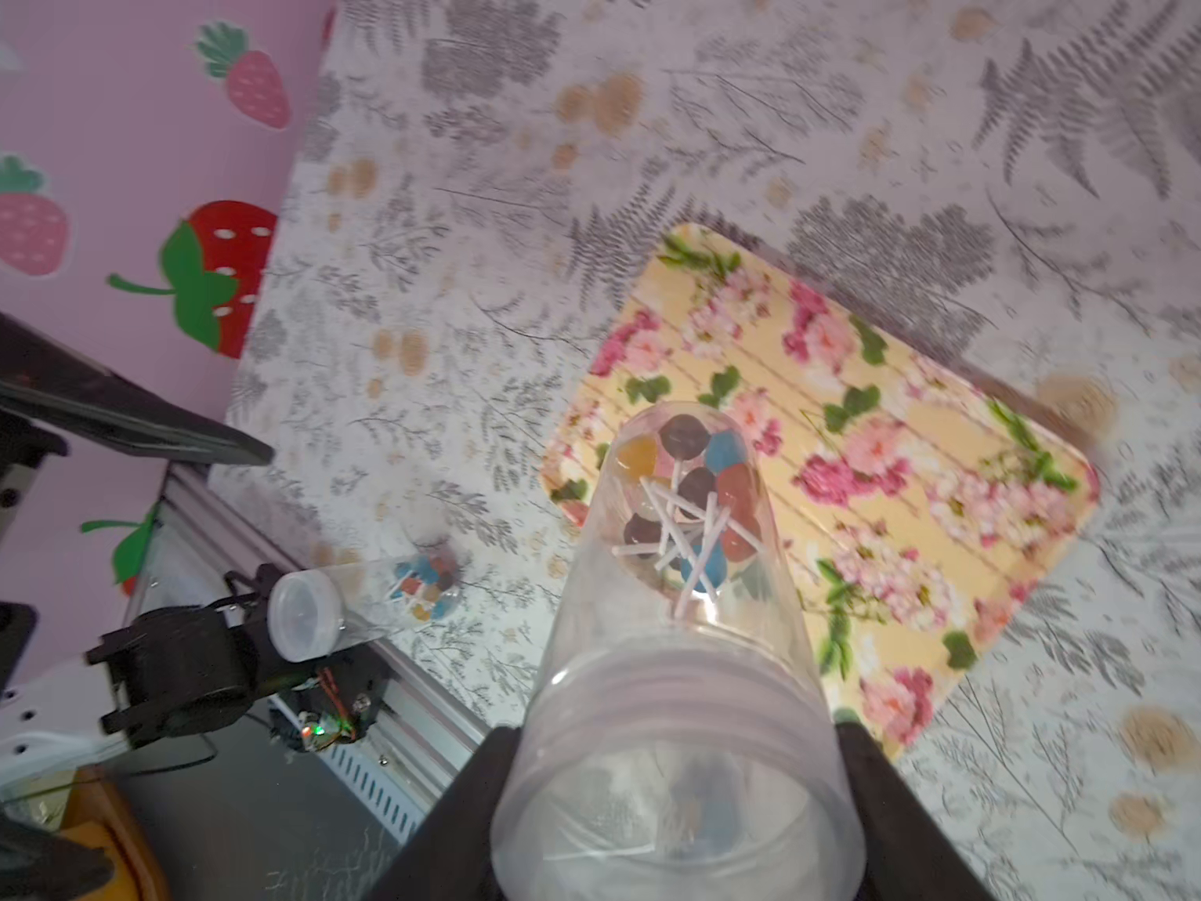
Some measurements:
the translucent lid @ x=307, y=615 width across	53 millimeters
